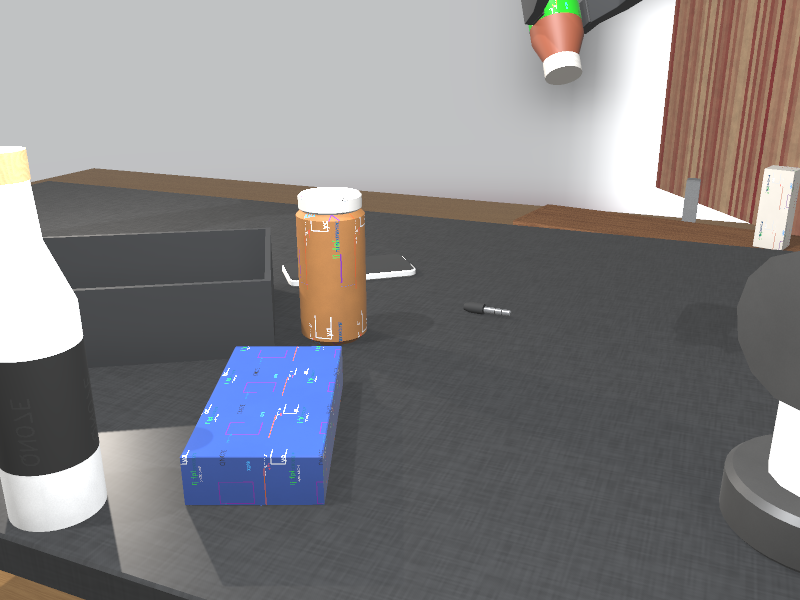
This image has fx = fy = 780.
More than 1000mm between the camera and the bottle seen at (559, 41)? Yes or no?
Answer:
no
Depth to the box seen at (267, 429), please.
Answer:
I'd say 527mm.
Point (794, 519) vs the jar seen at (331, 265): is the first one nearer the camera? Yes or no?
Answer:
yes
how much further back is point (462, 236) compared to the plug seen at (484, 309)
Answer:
313mm, approximately.
